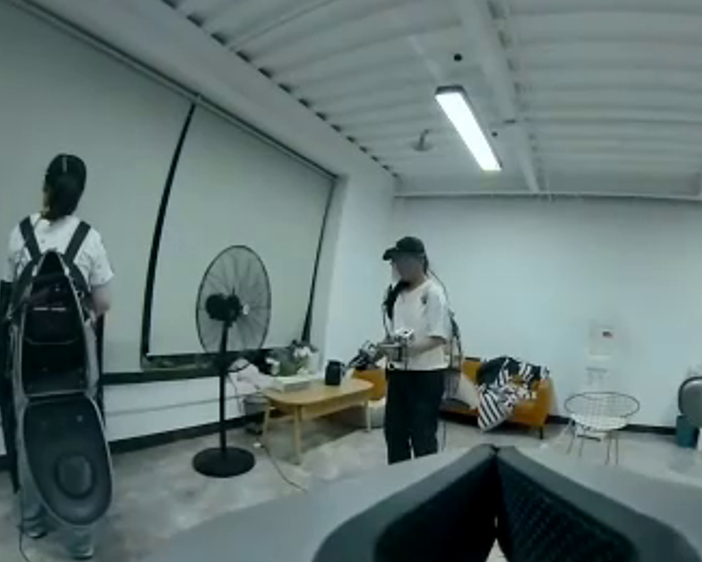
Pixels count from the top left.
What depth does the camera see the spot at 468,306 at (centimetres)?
362.7 cm
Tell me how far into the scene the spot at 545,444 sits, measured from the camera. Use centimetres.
230.8 cm
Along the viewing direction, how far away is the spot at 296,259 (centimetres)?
353.4 cm
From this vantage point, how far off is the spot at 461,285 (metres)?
3.713 m
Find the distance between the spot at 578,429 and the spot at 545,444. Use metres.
0.551 m
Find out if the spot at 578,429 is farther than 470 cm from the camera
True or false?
false
